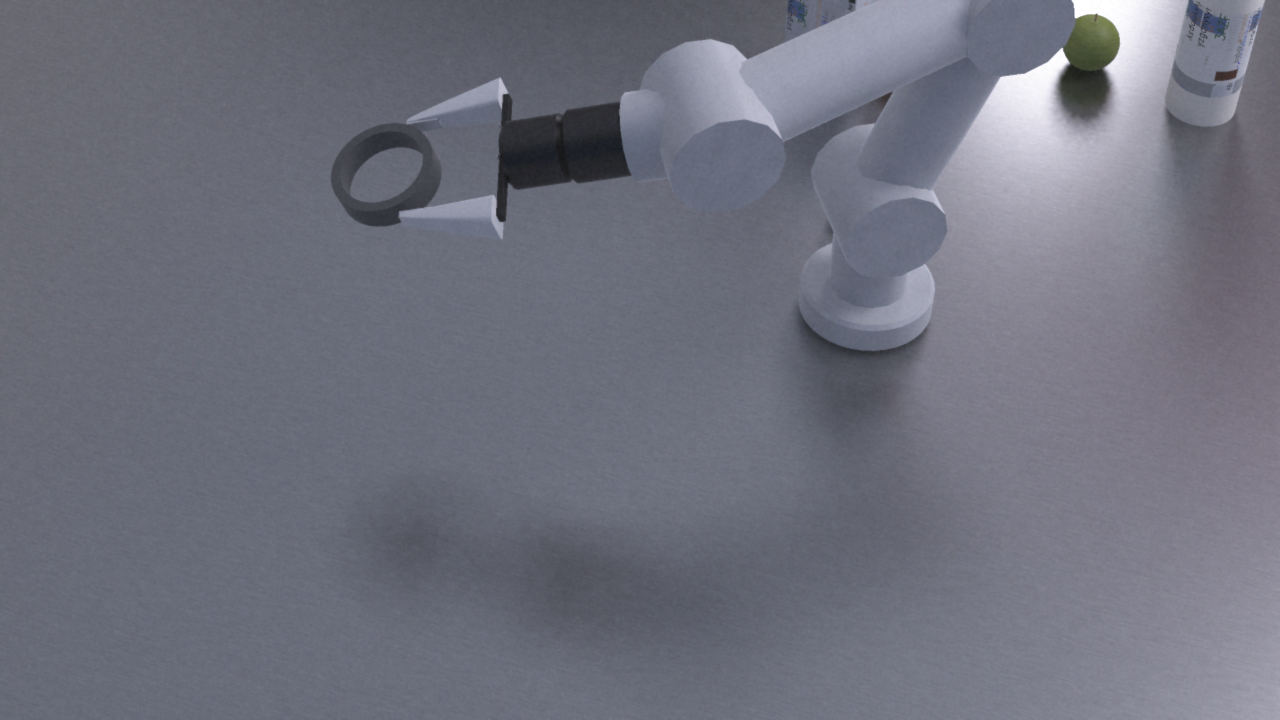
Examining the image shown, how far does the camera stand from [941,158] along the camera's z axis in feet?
6.86

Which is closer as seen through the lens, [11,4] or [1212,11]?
[1212,11]

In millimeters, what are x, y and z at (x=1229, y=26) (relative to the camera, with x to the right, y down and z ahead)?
(612, -346, 2373)

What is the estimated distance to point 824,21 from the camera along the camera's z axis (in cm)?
244.0

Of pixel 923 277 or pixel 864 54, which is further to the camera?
pixel 923 277

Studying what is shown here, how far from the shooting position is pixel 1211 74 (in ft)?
7.94

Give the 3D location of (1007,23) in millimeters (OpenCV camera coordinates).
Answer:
(317, -290, 1970)

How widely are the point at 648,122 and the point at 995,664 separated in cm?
54.9

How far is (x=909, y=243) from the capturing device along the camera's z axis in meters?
2.13

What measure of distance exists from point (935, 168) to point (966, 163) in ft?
1.08

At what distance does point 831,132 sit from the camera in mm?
2448

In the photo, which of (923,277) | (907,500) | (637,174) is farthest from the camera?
(923,277)

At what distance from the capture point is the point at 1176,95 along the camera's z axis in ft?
8.08

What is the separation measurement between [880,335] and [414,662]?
0.57m

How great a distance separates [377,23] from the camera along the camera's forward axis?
8.411 feet

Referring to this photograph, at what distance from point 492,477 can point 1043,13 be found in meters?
0.64

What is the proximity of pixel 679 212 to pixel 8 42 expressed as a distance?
784 mm

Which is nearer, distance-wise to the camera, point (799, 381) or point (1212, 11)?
point (799, 381)

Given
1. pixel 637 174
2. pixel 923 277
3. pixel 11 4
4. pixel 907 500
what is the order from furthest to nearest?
1. pixel 11 4
2. pixel 923 277
3. pixel 907 500
4. pixel 637 174

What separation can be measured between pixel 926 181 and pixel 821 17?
1.298ft

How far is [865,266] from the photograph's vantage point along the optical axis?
84.33 inches

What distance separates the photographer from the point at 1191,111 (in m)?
2.46

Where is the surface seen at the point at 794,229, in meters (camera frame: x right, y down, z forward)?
(0.158, -0.134, 2.339)
